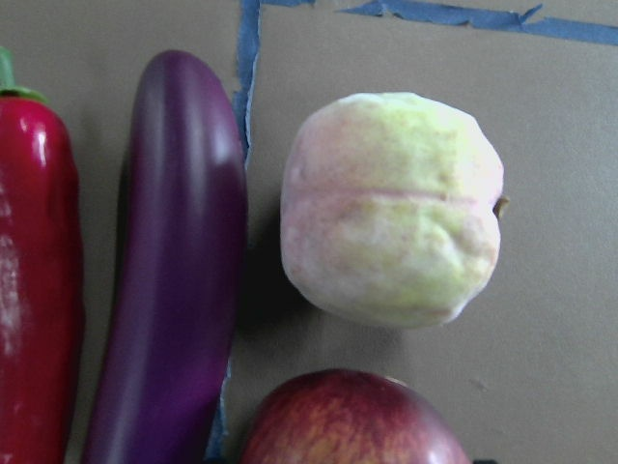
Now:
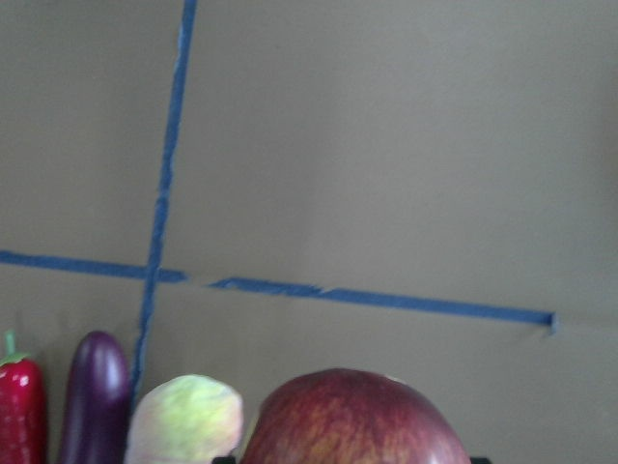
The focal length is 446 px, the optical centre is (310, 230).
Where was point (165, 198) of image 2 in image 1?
out of view
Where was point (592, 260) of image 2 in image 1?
out of view
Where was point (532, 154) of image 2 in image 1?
out of view
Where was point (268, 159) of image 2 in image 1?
out of view
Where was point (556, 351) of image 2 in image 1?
out of view
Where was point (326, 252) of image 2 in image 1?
out of view
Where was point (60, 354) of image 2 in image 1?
[96, 124]
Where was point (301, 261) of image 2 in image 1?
out of view
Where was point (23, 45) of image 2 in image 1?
out of view
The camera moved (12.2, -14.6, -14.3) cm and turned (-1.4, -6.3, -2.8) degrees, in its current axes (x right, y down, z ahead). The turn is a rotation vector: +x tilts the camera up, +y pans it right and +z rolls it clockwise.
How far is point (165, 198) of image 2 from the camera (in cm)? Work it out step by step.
Match in image 1: out of view, so can't triangulate
Depth by eye ≈ 34.7 cm
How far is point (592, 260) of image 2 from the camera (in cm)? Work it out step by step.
Match in image 1: out of view, so can't triangulate
Depth by eye ≈ 34.3 cm
